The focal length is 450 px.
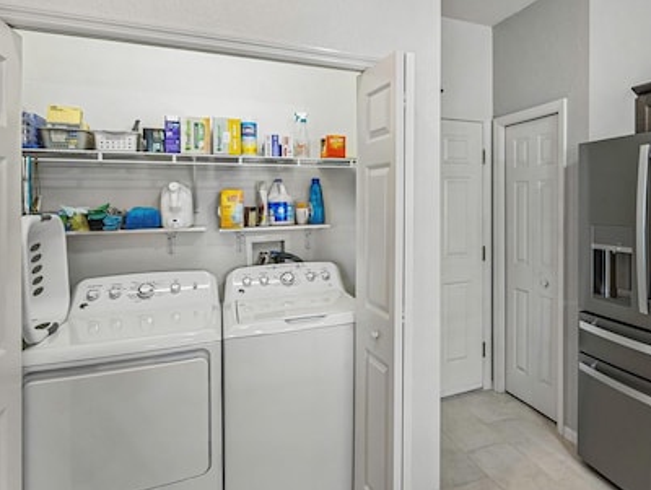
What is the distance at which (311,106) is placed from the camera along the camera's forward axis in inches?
112

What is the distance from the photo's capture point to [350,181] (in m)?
2.91

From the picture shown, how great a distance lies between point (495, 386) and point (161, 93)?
3.07 meters

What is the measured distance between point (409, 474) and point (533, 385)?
176cm

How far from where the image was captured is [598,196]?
2.12 meters

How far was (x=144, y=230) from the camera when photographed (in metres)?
2.50

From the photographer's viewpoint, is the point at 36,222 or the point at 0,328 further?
the point at 36,222

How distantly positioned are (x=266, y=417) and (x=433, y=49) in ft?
6.04

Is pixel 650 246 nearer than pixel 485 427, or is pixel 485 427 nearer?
pixel 650 246

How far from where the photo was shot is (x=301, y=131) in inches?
109

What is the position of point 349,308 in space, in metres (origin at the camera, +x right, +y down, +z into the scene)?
(0.13, 0.30, 2.23)

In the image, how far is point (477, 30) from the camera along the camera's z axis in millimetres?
3213

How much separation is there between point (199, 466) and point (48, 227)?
4.06ft

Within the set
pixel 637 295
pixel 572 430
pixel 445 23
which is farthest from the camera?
pixel 445 23

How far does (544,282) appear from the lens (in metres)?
2.88

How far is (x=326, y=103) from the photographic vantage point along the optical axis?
2.88 metres

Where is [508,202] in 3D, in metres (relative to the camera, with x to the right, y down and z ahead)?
(1.39, -0.32, 3.22)

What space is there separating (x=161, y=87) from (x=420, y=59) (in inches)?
57.6

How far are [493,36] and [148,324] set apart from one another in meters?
3.03

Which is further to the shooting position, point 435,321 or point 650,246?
point 435,321

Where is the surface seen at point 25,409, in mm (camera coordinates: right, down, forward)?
(-1017, 564, 1816)

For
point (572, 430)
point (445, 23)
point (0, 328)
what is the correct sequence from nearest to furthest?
point (0, 328) < point (572, 430) < point (445, 23)

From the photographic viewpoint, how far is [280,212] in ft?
8.93
